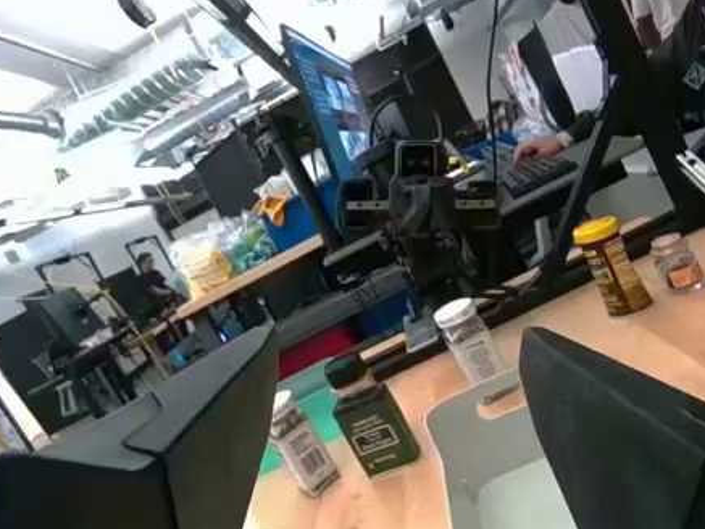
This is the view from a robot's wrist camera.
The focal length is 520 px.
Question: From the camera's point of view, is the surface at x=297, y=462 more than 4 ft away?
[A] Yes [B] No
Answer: [B]

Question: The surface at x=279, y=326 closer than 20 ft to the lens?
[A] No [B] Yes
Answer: [B]

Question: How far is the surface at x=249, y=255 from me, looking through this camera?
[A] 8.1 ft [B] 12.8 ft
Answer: [A]

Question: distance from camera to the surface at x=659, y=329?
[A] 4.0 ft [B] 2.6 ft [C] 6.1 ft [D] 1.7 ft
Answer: [D]

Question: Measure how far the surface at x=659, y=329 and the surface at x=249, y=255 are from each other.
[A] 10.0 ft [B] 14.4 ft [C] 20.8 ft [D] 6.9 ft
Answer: [D]

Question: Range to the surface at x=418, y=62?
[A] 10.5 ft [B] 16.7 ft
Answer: [B]

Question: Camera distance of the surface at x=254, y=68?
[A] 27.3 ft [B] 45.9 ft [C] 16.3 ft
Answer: [C]

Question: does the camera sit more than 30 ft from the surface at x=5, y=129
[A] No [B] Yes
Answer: [A]

